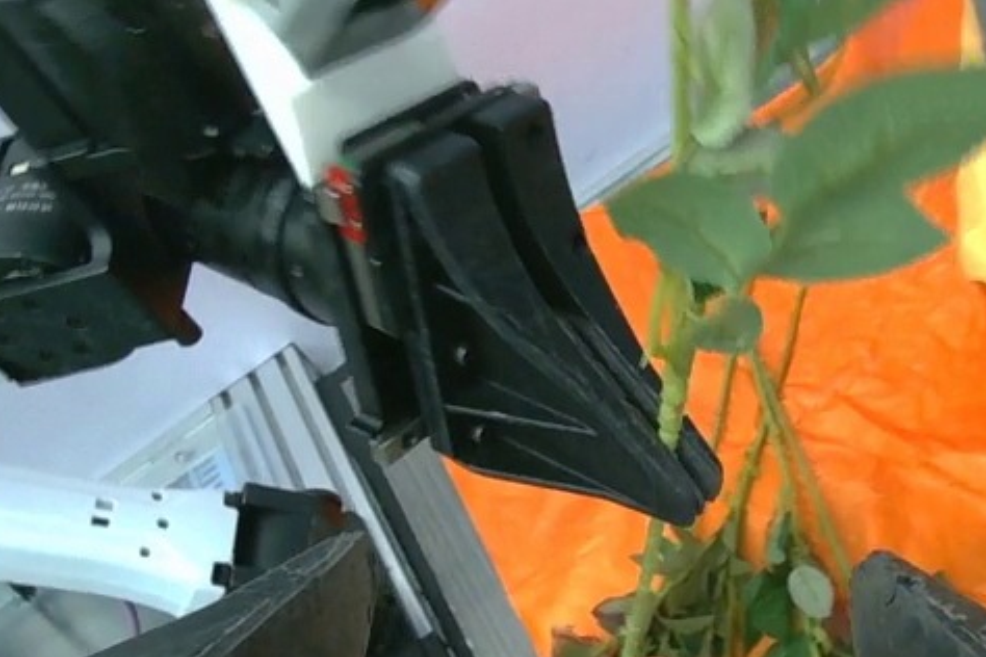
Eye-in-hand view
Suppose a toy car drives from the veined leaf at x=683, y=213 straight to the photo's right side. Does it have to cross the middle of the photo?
no
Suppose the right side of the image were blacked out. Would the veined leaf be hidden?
yes
